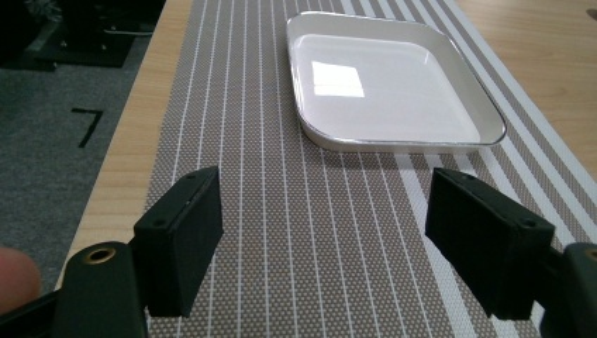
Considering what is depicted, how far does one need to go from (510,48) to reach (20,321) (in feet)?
1.350

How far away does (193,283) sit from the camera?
0.072 meters

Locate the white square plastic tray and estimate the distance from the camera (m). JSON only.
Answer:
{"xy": [394, 92], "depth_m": 0.248}

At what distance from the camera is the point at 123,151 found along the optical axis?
179mm

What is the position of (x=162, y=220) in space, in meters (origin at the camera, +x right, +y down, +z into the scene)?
(-0.029, 0.011, 0.065)

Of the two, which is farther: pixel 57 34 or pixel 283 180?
pixel 57 34

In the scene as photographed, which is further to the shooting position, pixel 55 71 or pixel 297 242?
pixel 55 71

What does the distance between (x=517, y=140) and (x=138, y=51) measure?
1.331 metres

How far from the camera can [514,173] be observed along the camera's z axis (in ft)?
0.699

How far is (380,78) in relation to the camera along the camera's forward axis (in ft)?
0.840

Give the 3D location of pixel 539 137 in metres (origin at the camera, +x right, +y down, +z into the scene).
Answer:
(0.192, -0.025, 0.241)

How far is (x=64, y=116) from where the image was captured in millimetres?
974

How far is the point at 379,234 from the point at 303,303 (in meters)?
0.057

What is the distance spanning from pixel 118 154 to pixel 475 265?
18.4 cm

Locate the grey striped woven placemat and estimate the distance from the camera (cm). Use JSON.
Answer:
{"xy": [282, 233], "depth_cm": 16.3}

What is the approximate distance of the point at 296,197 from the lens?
17.7 centimetres

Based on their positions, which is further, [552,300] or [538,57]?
[538,57]

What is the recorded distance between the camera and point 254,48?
254 millimetres

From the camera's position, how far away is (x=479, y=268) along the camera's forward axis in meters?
0.073
